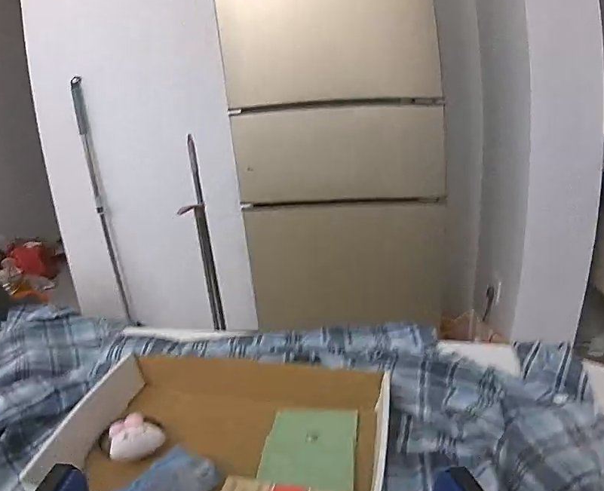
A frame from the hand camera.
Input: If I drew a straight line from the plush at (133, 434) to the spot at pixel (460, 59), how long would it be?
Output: roughly 1.60 m
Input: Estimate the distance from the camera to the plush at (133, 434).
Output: Approximately 0.32 m.
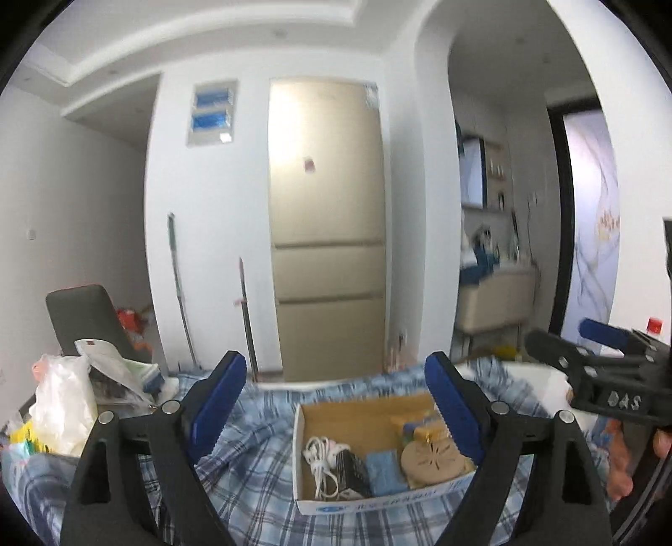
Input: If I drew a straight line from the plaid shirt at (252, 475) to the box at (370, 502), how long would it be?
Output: roughly 0.16 m
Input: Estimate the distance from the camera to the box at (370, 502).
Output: Approximately 0.20 m.
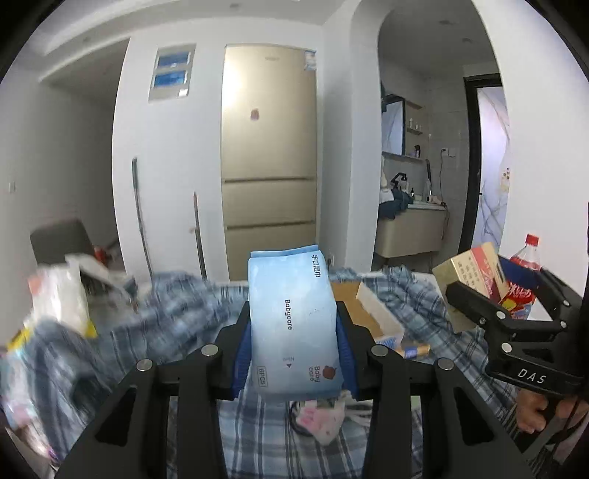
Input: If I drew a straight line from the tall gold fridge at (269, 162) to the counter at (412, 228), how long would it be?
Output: roughly 1.19 m
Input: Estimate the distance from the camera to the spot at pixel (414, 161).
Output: Approximately 1.92 m.
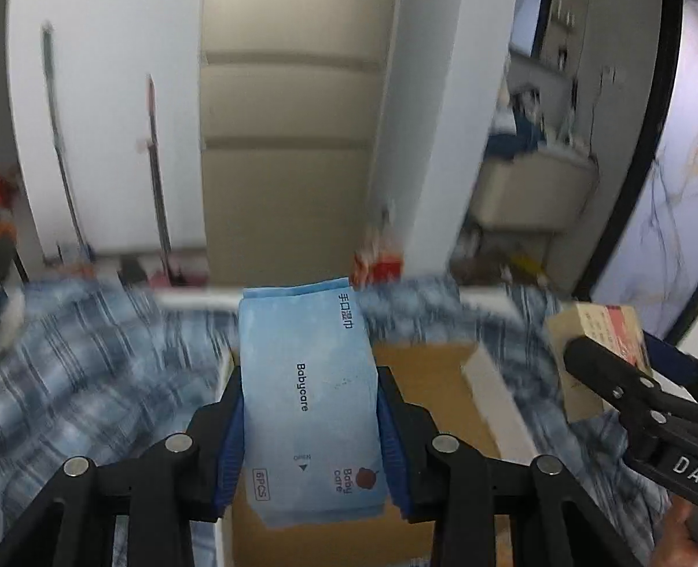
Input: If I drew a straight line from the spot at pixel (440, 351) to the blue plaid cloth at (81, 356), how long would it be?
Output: roughly 0.33 m
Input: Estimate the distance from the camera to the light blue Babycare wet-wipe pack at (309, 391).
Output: Approximately 0.10 m.
